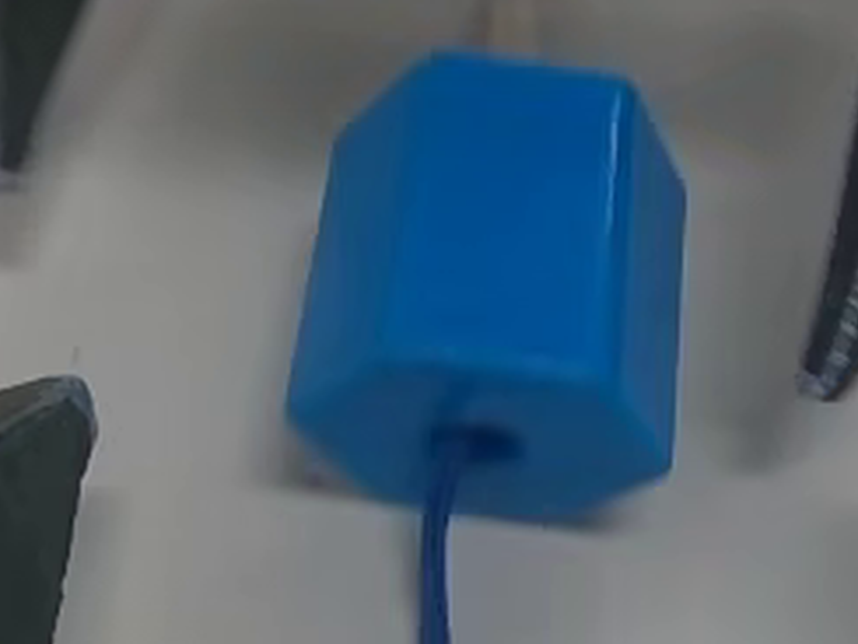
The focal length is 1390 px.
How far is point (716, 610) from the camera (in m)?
0.120
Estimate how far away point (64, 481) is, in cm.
9.3
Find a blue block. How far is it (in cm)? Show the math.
Location: (506, 204)
Endpoints: (469, 510), (524, 66)
Apparent size = √((524 - 469)² + (510 - 66)²) = 447 px
Actual size ≈ 3.8 cm
Distance = focal length × actual size / apparent size = 1390 × 3.8 / 447 = 11.8 cm
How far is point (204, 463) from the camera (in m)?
0.124
